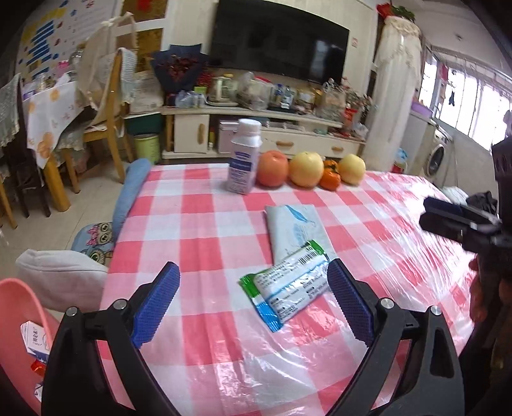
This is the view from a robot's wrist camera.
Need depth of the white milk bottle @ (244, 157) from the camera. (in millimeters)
329
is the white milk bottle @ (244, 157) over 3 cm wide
Yes.
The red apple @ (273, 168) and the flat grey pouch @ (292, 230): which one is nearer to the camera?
flat grey pouch
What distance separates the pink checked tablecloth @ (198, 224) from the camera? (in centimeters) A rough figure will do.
29
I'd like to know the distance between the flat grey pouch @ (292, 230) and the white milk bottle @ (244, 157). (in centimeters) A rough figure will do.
15
